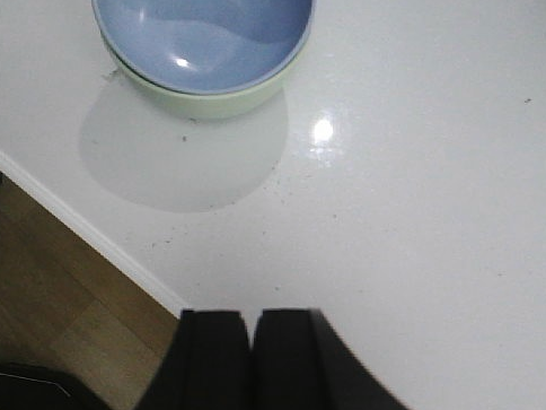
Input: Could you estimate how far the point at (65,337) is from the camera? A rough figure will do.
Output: 43 inches
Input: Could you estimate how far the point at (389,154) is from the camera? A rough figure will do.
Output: 15 inches
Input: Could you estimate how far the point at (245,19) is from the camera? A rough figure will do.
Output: 15 inches
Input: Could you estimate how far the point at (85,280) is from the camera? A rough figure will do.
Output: 45 inches
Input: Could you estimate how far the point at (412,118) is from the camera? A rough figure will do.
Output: 16 inches
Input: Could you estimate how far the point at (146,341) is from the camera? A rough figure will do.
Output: 43 inches
